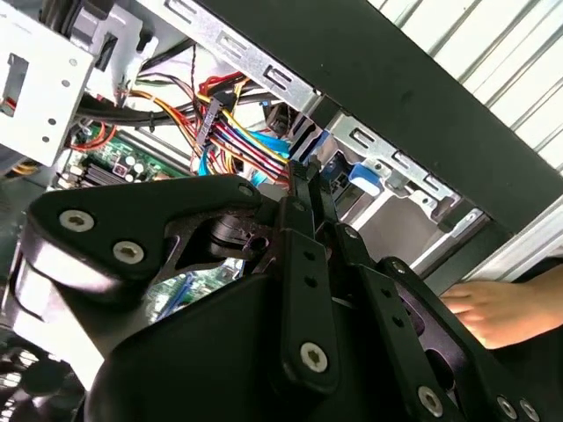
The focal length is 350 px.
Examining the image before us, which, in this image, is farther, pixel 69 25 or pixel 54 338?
pixel 69 25

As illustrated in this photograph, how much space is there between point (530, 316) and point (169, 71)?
0.47 m

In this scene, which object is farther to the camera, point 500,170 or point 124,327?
point 500,170

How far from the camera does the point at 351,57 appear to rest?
5.34 inches

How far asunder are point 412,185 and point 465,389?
0.12 meters

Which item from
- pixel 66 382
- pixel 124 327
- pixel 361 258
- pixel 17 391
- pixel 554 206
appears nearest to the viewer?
pixel 124 327

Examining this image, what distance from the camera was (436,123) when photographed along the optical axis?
0.15m

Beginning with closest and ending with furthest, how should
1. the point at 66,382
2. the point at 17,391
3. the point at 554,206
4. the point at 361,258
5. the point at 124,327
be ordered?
the point at 124,327, the point at 361,258, the point at 17,391, the point at 66,382, the point at 554,206

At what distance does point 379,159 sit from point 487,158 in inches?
1.93

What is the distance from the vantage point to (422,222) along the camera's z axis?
233mm

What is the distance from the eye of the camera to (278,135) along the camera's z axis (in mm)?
284

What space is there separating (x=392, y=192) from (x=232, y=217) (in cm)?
11.3

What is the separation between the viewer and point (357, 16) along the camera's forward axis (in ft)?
0.42

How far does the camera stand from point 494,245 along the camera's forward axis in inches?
7.41

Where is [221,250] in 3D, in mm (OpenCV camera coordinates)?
(-19, 13, 109)

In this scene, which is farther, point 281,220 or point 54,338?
point 281,220

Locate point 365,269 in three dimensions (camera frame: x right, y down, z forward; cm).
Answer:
(2.5, 1.8, 10.2)

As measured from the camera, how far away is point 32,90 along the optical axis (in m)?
0.15

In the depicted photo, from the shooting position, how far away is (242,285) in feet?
0.27

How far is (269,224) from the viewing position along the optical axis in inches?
4.57

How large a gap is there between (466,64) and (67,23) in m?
0.31

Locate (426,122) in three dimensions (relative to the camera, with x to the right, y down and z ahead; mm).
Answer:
(64, -38, 151)

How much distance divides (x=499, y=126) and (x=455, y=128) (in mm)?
20
